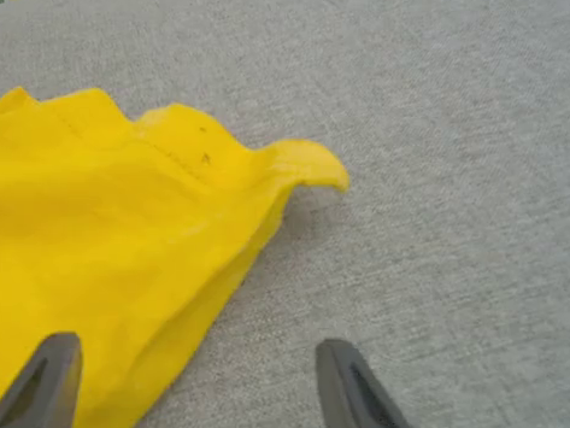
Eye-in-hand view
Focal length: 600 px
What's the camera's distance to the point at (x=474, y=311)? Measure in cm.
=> I'd say 11.9 centimeters.
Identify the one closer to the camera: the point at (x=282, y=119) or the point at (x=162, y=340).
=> Going with the point at (x=162, y=340).
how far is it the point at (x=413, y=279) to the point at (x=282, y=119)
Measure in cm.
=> It's about 6.6 centimeters.
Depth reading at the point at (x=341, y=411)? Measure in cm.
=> Close to 8.6 centimeters.
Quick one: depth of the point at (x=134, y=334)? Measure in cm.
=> The camera is 11.7 centimeters from the point at (x=134, y=334).
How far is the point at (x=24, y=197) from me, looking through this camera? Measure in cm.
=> It's about 14.5 centimeters away.
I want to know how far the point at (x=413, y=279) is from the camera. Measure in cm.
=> Roughly 12.6 centimeters from the viewpoint.
